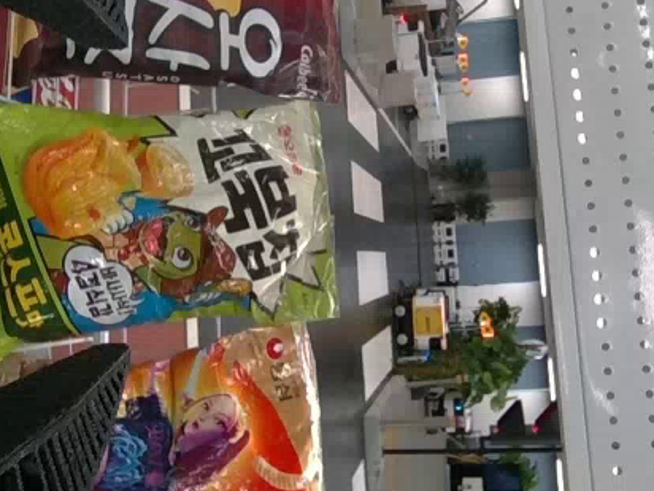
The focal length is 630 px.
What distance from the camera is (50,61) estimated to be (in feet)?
1.41

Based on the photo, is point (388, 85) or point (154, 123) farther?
point (388, 85)

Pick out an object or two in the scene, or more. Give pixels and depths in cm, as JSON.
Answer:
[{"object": "green-and-white bag", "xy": [162, 221], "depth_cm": 39.9}]

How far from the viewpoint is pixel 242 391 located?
0.43m

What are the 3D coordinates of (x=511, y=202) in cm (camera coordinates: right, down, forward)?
(261.2, -60.7, 867.0)

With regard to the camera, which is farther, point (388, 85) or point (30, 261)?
point (388, 85)

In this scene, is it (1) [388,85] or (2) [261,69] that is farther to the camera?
(1) [388,85]

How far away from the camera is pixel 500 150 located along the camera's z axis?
8535 mm

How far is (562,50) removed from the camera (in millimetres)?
431

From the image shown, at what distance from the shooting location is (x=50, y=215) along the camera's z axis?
38.5 centimetres

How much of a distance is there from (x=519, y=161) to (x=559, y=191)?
28.060 feet

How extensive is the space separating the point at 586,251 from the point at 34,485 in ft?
1.25

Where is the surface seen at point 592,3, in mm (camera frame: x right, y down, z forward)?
(193, -176, 428)

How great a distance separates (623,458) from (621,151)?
20.7cm

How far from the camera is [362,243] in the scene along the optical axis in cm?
632.2

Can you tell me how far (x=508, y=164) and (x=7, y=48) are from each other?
8.65 metres

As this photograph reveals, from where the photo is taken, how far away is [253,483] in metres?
0.42

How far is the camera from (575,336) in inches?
16.63
